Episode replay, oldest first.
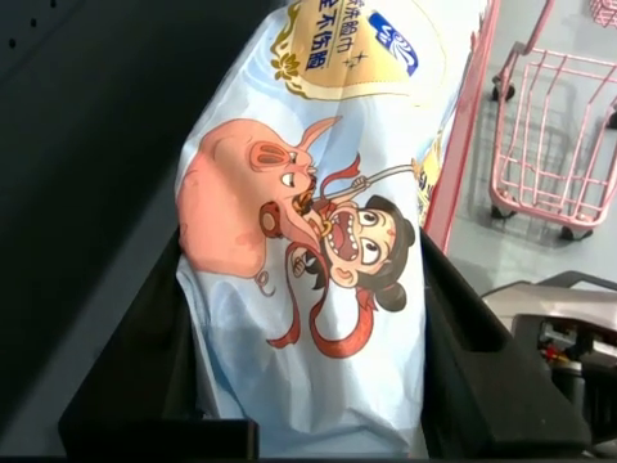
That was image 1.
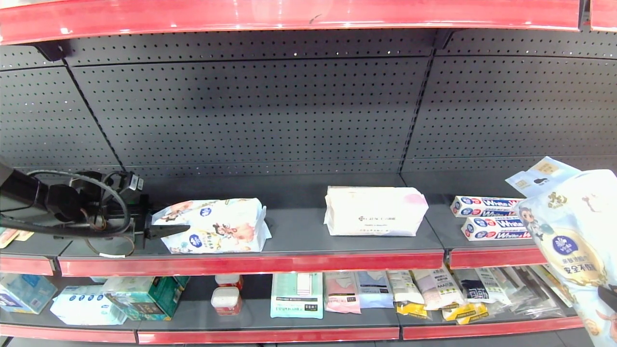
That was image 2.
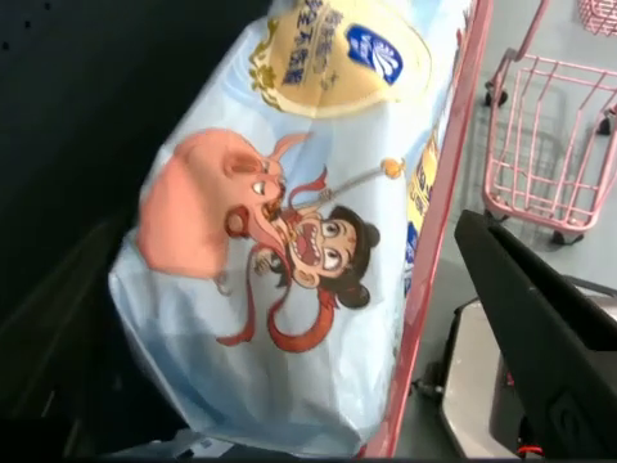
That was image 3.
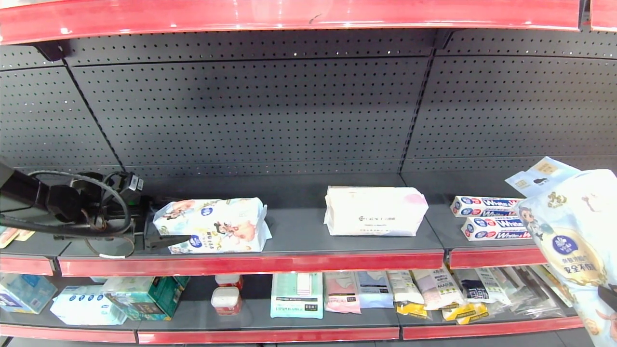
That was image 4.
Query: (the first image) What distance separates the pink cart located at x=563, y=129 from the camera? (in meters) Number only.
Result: 1.49
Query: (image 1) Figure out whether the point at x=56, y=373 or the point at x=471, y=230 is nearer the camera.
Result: point at x=56, y=373
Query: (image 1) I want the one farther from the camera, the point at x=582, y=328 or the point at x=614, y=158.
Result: point at x=614, y=158
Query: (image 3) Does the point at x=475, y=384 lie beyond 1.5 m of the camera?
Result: nope
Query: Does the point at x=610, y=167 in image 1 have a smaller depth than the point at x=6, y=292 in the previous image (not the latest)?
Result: nope
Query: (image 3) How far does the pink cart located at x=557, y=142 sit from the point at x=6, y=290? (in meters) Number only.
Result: 1.64
